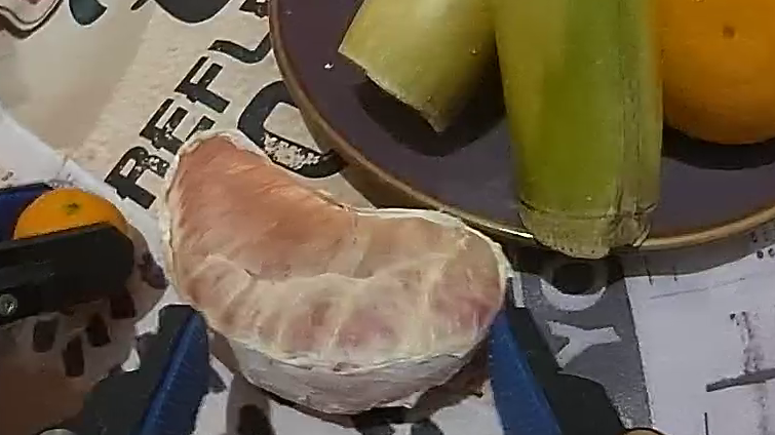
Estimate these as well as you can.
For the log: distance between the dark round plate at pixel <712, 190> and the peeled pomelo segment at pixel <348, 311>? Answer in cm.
~9.0 cm
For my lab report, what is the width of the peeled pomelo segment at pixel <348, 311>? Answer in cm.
~4.3 cm
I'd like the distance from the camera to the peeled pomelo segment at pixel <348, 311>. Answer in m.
~0.118 m
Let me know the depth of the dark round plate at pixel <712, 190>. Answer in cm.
~13.2 cm
